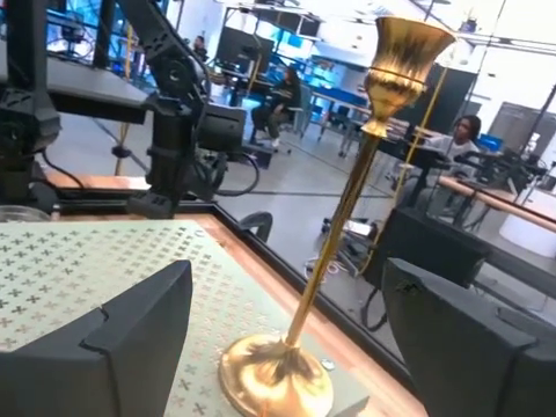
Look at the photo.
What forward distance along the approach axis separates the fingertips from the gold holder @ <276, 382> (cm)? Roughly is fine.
Roughly 6 cm ahead of the tips.
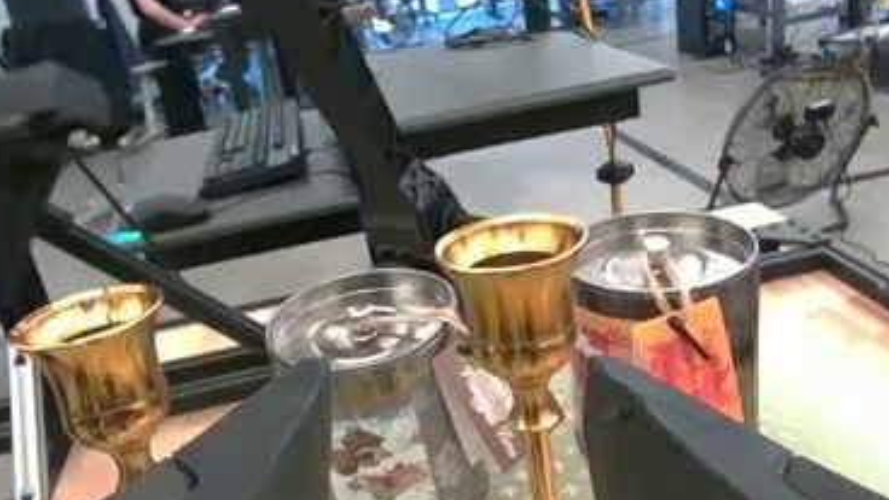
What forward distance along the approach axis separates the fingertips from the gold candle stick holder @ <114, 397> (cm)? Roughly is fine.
Roughly 4 cm ahead of the tips.
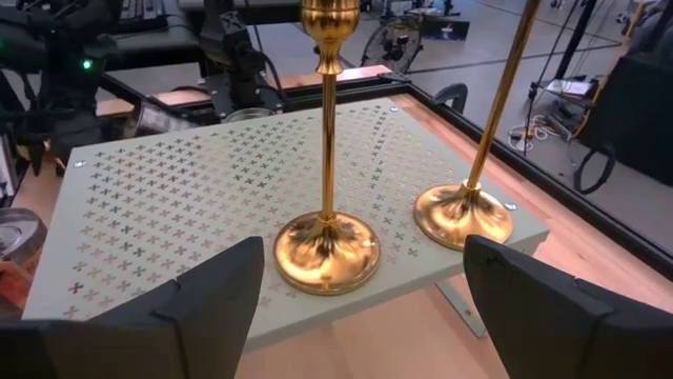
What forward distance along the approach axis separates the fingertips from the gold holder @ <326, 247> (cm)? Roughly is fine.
Roughly 8 cm ahead of the tips.
